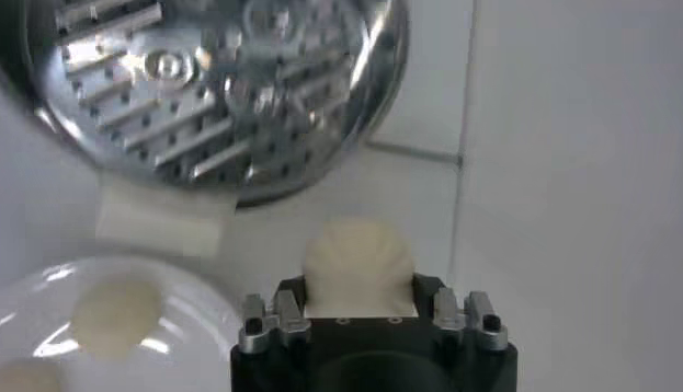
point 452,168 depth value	21 in.
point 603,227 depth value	12 in.
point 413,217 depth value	20 in.
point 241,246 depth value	17 in.
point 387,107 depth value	11 in.
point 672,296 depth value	10 in.
